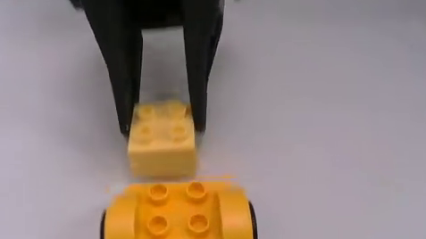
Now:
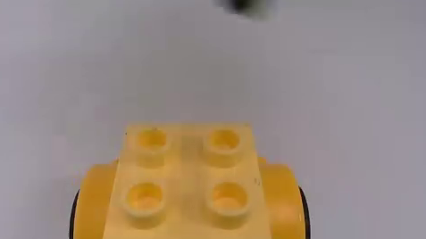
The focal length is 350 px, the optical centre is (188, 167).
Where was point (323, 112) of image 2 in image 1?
[287, 142]
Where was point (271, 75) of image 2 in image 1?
[248, 111]
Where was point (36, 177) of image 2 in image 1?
[71, 193]
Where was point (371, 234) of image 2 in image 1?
[315, 233]
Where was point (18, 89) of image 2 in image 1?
[52, 124]
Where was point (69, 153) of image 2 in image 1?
[95, 175]
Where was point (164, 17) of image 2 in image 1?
[165, 62]
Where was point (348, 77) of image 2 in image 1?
[309, 113]
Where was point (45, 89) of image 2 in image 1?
[73, 124]
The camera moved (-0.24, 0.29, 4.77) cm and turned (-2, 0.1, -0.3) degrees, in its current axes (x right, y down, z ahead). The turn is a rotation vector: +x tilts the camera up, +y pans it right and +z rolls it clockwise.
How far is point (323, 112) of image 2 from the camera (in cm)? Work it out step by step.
Same point in image 1: (287, 142)
Lens distortion: small
Corrected for the turn = (287, 142) rotated by (2, -0.1, 0.3) degrees = (287, 130)
Shift in x = 287 − 323 = -36 px
Pixels from centre = 287 − 188 = 99 px
Depth = (focal length × move right − pixels from centre × move ahead) / shift = (350 × (-0.24) − 99 × 4.77) / (-36) = (-84 − 472.23) / (-36) = -556.23 / (-36) = 15.5 cm
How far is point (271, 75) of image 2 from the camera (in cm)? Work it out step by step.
Same point in image 1: (248, 111)
Lens distortion: small
Corrected for the turn = (248, 111) rotated by (2, -0.1, 0.3) degrees = (248, 99)
Shift in y = 99 − 75 = 24 px
Pixels from centre = 99 − 167 = -68 px
Depth = (focal length × move down − pixels from centre × move ahead) / shift = (350 × 0.29 − (-68) × 4.77) / 24 = (101.5 − (-324.36)) / 24 = 425.86 / 24 = 17.7 cm
